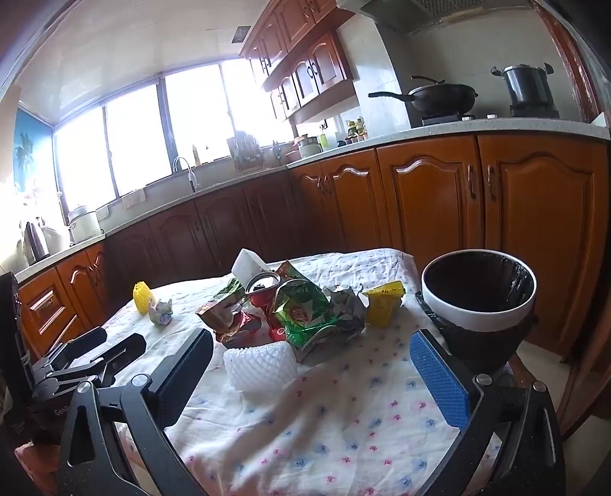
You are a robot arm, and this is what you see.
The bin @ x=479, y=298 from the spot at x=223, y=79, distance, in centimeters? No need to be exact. about 259 cm
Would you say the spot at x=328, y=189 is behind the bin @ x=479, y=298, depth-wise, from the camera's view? yes
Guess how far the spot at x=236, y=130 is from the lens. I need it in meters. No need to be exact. about 1.79 m
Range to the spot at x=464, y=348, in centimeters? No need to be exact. about 23 cm
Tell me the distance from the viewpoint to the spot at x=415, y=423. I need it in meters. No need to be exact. about 0.16 m
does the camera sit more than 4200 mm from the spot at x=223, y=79 no
